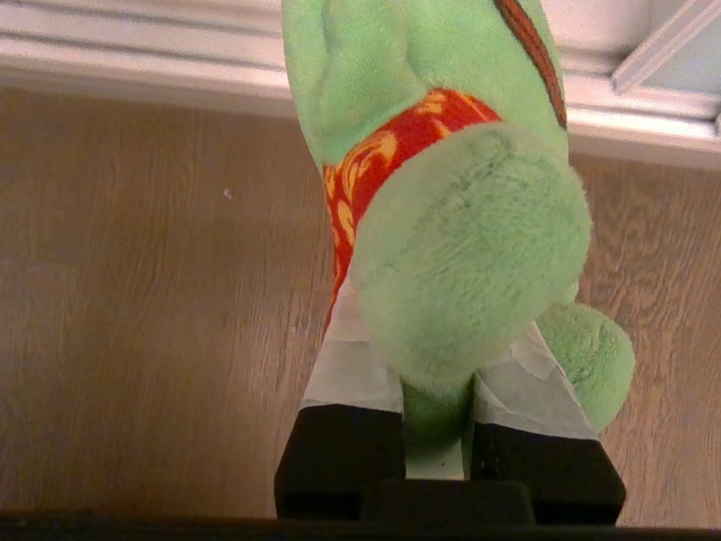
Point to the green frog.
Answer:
(466, 248)

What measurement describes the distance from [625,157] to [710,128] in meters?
0.098

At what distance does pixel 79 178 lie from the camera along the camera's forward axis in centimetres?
63.9

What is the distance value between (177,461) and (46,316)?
0.812 feet

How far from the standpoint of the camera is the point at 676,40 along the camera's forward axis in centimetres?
45.7

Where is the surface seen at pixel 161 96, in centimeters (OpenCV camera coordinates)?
(-25.5, -22.4, 63.1)

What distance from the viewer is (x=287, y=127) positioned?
0.641m

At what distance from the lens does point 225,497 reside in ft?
1.973

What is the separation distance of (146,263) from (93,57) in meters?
0.251

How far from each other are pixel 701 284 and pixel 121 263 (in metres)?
0.761

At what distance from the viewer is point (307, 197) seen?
63.3 centimetres

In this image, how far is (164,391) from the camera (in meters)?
0.613

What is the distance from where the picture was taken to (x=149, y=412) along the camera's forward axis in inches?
24.06

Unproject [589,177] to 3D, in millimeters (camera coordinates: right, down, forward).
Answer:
(305, -123, 630)

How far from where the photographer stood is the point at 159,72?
58.1 centimetres
